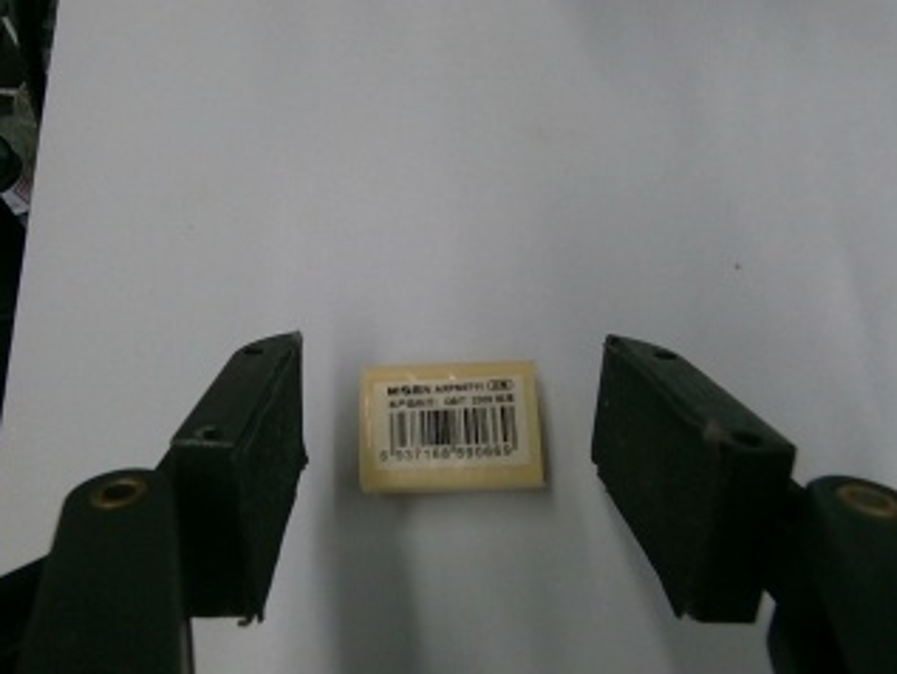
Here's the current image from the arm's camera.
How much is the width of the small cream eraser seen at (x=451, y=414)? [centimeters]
About 2.2 cm, judging by the image.

